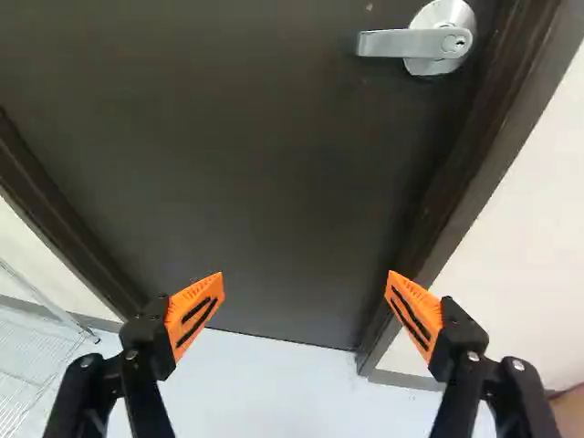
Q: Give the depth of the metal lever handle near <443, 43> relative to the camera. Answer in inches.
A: It's about 8.9 inches away.
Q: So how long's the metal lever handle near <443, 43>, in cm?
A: My estimate is 12.1 centimeters.
